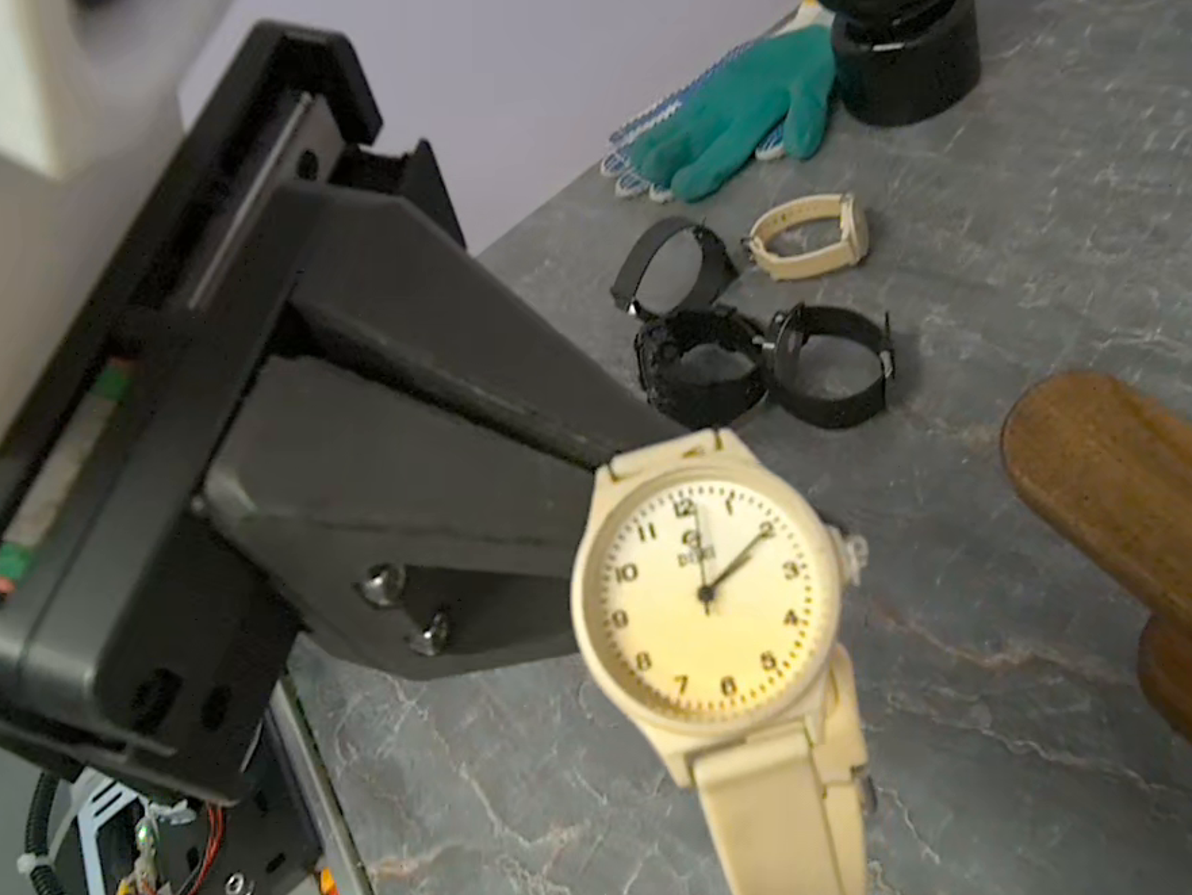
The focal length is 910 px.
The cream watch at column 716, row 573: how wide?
2.8 centimetres
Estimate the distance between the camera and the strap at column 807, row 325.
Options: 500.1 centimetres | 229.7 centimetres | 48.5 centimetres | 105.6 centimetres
48.5 centimetres
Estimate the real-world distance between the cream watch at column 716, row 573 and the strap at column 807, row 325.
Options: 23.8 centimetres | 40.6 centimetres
40.6 centimetres
